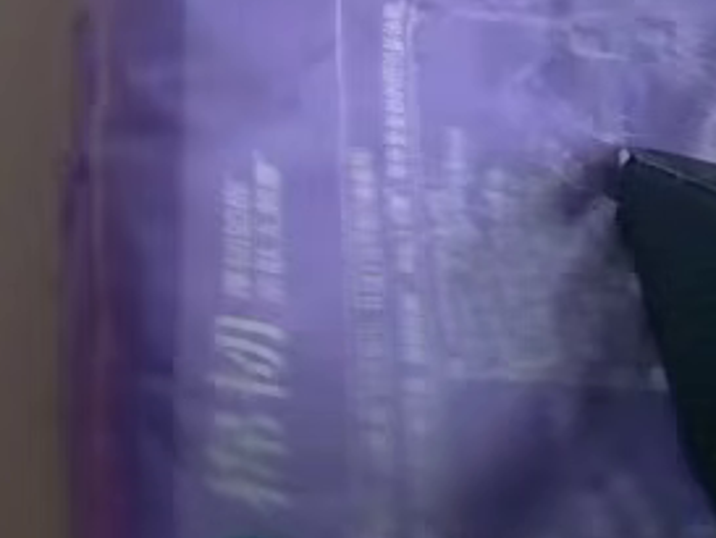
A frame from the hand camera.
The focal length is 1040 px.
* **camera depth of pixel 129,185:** 9 cm
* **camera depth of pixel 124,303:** 9 cm
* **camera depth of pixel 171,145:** 9 cm
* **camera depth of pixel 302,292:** 9 cm
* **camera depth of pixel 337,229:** 9 cm
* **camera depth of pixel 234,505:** 8 cm
